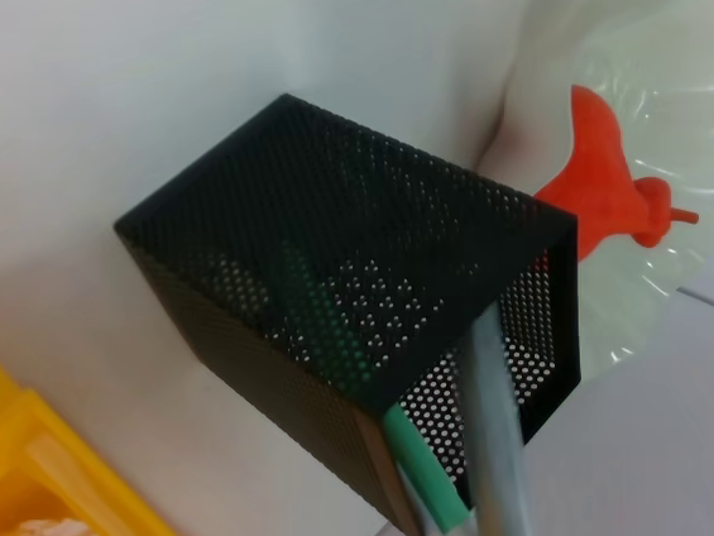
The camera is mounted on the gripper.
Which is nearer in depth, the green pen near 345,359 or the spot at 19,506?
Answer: Closer: the green pen near 345,359
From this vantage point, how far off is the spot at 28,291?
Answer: 21.4 cm or so.
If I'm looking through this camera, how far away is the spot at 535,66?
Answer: Approximately 31.6 cm.
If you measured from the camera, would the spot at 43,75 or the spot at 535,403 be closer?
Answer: The spot at 43,75, I think.
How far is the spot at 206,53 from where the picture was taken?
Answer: Roughly 22.4 cm from the viewpoint.
